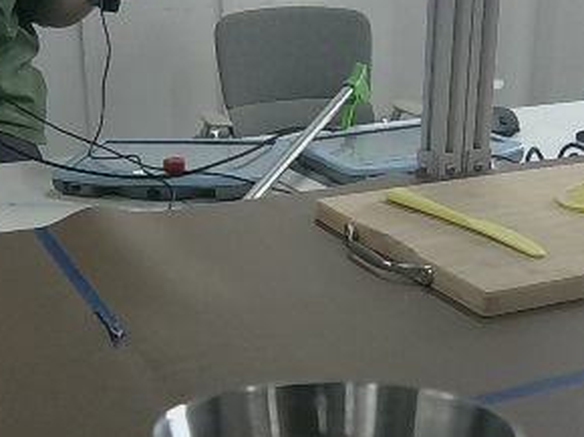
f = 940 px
In the real scene, the point at [299, 204] and the point at [220, 248] are separated by 5.2 in, point to point.
Measured from the camera, the closer of the point at [156, 379] and the point at [111, 184] is the point at [156, 379].
A straight line from the point at [17, 87] to the point at [111, 184] would be 20.8 in long.
Between the point at [17, 87] and the point at [456, 190], the nearer to the camera turns out to be the point at [456, 190].
